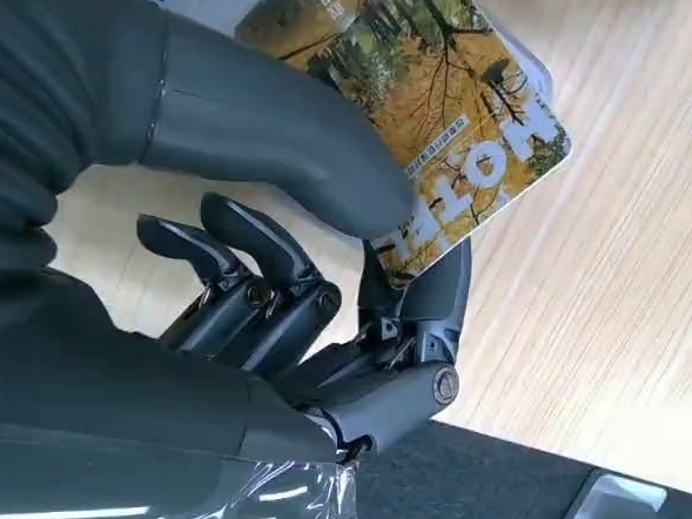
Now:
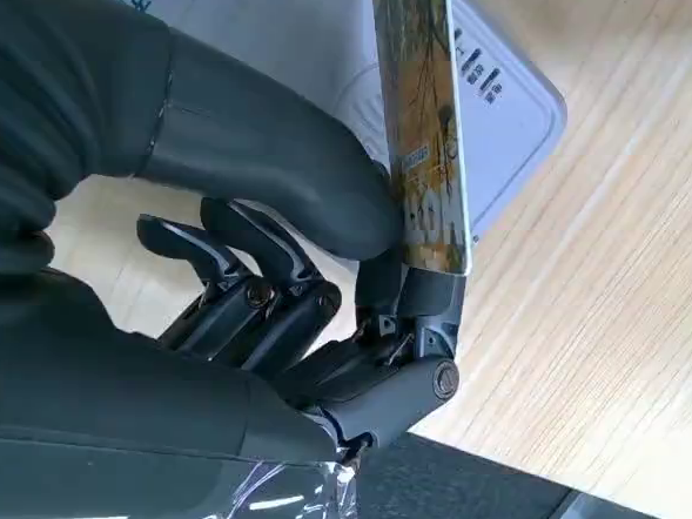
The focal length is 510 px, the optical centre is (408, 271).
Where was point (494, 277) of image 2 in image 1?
[489, 251]
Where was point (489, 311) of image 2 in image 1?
[487, 285]
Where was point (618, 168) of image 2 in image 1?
[596, 137]
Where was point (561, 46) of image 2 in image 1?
[531, 23]
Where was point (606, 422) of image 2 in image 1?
[610, 390]
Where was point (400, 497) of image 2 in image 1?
[407, 518]
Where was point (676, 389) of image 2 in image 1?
[673, 352]
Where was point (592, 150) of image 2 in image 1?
[570, 121]
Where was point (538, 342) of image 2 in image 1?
[537, 314]
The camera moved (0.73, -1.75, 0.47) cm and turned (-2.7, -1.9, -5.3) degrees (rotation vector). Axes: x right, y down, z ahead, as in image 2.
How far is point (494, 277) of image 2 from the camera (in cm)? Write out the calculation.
Match in image 1: (489, 251)
Lens distortion: small
Corrected for the turn = (489, 251) rotated by (2.7, 1.9, 5.3) degrees = (509, 235)
Parallax in y = 235 - 277 = -42 px
Pixels from centre = 235 - 271 = -36 px
Depth = (focal length * move down - pixels from centre * move ahead) / parallax = (510 * (-1.75) - (-36) * 0.47) / (-42) = (-892.5 - (-16.92)) / (-42) = -875.58 / (-42) = 20.8 cm
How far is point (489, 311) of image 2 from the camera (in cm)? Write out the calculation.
Match in image 1: (487, 285)
Lens distortion: small
Corrected for the turn = (487, 285) rotated by (2.7, 1.9, 5.3) degrees = (504, 269)
Parallax in y = 269 - 311 = -42 px
Pixels from centre = 269 - 271 = -2 px
Depth = (focal length * move down - pixels from centre * move ahead) / parallax = (510 * (-1.75) - (-2) * 0.47) / (-42) = (-892.5 - (-0.94)) / (-42) = -891.56 / (-42) = 21.2 cm
